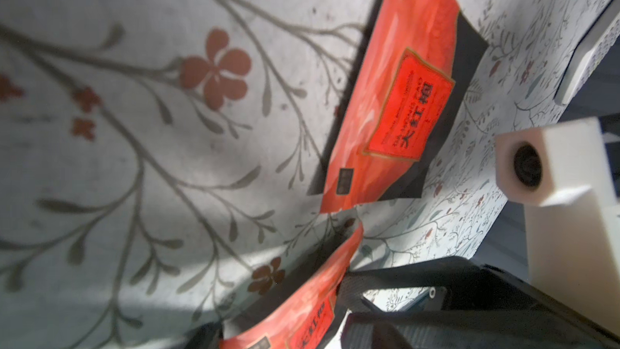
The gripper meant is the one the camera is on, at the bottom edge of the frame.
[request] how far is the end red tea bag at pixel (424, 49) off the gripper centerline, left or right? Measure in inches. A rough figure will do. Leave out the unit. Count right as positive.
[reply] 2
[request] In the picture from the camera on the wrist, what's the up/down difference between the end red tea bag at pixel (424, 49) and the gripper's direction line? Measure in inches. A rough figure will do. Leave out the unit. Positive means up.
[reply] 3
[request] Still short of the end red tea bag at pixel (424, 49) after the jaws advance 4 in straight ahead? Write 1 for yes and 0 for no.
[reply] 0
